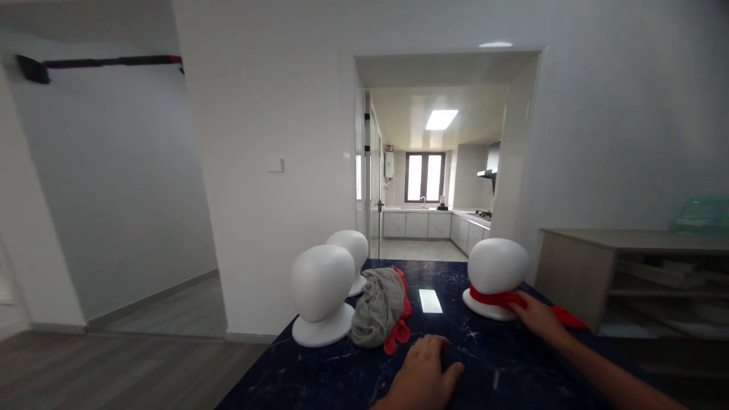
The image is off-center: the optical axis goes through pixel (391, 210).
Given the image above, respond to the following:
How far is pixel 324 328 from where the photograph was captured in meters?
0.452

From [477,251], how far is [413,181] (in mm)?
3857

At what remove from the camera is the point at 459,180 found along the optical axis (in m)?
3.678

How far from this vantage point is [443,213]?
3871 millimetres

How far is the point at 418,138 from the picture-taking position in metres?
3.528

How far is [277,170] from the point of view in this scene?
0.928m

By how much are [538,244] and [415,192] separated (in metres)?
3.451

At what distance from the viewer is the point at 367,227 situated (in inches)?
50.44

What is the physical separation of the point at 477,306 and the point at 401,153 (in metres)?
3.891

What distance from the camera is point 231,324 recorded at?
1254 millimetres

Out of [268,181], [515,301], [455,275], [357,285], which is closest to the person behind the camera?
[515,301]

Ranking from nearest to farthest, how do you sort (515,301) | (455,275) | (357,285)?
(515,301) → (357,285) → (455,275)

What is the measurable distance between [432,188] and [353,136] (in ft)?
11.668

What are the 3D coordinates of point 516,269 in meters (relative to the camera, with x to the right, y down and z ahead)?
(0.374, 0.234, 0.535)

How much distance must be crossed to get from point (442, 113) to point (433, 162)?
7.235 feet

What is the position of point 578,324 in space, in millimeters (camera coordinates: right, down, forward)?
(544, 442, 522)

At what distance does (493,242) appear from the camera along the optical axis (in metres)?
0.570

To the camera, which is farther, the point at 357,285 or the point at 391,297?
the point at 357,285

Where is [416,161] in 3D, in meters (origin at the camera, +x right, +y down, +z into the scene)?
(0.560, -1.492, 4.093)

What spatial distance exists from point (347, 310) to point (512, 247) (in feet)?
1.806

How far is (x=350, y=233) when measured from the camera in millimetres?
679

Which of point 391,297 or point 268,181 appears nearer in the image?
point 391,297
